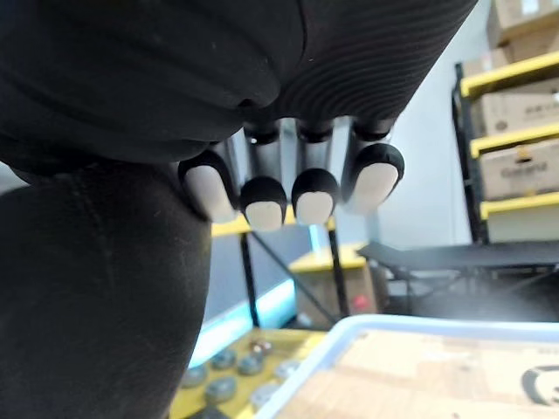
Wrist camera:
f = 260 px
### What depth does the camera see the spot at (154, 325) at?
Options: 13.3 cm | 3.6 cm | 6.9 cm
6.9 cm

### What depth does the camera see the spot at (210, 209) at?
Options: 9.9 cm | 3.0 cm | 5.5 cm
9.9 cm

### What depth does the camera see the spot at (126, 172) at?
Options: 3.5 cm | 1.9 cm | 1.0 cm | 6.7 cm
6.7 cm

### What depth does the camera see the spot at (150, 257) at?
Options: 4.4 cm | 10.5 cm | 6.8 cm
6.8 cm

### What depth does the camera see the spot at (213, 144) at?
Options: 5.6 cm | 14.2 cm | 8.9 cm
8.9 cm

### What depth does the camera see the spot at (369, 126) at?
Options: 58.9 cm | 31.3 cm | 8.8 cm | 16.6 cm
8.8 cm

